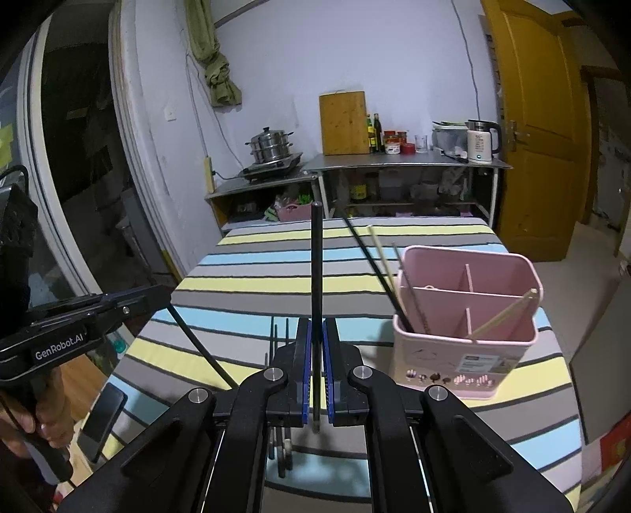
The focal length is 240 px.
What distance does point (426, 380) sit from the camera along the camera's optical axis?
8.64 inches

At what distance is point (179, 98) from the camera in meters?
1.040

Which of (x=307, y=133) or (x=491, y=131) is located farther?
(x=307, y=133)

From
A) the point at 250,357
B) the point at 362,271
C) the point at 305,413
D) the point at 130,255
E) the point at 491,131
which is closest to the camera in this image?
the point at 305,413

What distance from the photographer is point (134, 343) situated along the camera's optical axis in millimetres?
376

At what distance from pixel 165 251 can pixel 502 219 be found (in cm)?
212.7

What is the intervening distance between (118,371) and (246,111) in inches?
68.95

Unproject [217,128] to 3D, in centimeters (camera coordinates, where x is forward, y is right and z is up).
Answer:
(140.8, -67.2, 95.5)

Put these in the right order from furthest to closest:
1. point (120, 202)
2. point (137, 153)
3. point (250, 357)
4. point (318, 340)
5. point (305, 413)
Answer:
1. point (120, 202)
2. point (137, 153)
3. point (250, 357)
4. point (318, 340)
5. point (305, 413)

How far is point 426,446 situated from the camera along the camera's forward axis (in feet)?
0.173

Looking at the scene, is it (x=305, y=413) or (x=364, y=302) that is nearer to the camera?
(x=305, y=413)

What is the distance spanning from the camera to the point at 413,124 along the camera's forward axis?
1.291 meters

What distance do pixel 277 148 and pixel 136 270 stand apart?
7.154ft

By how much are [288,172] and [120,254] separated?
2.929 meters

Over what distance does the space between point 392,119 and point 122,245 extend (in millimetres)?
3556

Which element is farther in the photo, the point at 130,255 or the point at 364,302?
the point at 130,255

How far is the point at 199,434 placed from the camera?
0.050m

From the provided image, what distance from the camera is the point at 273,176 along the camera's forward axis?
1308 mm

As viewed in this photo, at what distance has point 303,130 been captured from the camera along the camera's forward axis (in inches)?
58.45

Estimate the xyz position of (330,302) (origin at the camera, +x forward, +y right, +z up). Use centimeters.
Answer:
(39.5, 2.8, -6.1)

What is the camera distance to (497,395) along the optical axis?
0.631 feet

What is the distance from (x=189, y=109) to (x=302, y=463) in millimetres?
1689

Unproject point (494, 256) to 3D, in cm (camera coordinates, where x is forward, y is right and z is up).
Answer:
(20.3, 19.0, 0.9)
